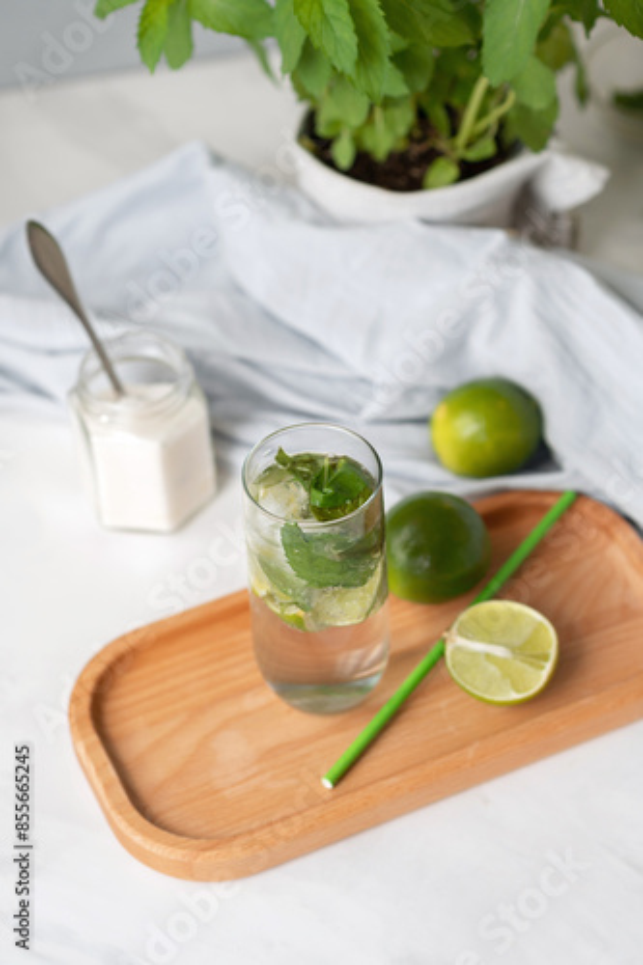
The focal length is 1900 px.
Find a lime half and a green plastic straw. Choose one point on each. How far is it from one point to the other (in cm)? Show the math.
Lime half: at (501, 651), depth ≈ 86.0 cm
Green plastic straw: at (439, 645), depth ≈ 87.9 cm
Gap across the image ≈ 2.7 cm
Depth gap = 87.9 − 86.0 = 1.9 cm
Straight-line distance = √(gap across the image² + depth gap²) = √(2.7² + 1.9²) = 3.3 cm
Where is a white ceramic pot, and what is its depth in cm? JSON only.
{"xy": [454, 199], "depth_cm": 98.4}
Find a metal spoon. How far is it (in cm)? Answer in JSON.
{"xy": [66, 288], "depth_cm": 92.4}
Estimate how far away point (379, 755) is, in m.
0.847
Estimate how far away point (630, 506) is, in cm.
92.9
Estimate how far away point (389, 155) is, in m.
1.021
